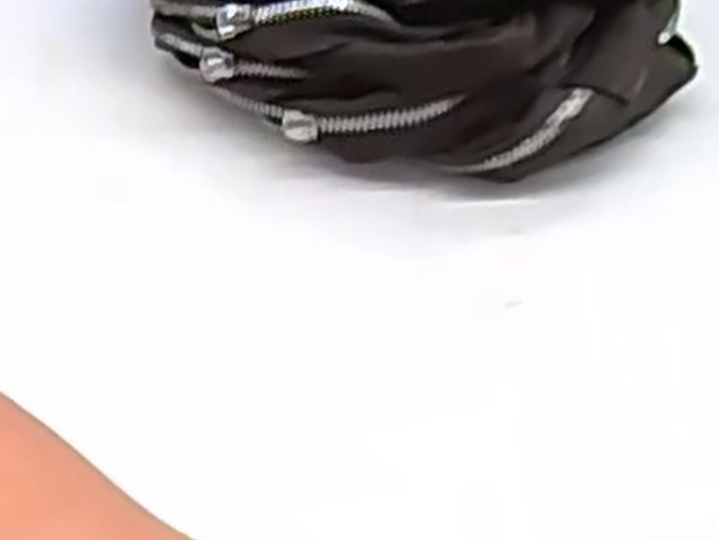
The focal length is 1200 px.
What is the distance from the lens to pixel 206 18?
1.409 ft

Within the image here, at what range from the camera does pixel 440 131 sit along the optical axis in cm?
41.9

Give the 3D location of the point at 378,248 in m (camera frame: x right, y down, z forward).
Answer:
(0.005, -0.007, 0.426)

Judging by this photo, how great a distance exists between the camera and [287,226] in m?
0.422

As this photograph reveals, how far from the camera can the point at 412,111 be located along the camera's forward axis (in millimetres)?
414

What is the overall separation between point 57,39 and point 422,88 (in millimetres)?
147

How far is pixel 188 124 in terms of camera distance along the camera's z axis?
17.12 inches

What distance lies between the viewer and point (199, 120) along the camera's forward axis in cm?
43.5

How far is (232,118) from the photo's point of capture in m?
0.434

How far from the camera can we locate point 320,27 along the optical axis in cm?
42.1

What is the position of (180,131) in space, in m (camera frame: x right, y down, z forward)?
(-0.066, -0.051, 0.433)

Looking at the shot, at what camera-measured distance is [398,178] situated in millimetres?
428

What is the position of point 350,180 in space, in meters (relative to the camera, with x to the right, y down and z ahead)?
(-0.005, -0.031, 0.428)
